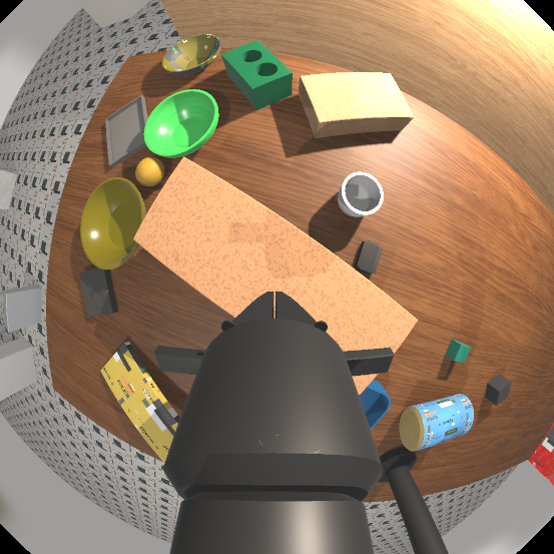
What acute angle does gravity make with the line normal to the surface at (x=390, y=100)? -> 0°
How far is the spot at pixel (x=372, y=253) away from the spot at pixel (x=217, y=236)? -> 17.9 cm
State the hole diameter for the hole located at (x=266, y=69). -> 2.8 cm
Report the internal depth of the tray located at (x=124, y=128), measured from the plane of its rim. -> 0.8 cm
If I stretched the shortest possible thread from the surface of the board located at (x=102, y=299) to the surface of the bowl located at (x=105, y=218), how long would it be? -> 1.6 cm
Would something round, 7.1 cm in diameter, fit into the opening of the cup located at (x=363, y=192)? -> no
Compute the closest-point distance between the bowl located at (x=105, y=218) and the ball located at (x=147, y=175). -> 0.8 cm
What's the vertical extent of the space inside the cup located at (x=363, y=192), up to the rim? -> 3.0 cm
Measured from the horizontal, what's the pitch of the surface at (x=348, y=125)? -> 90°
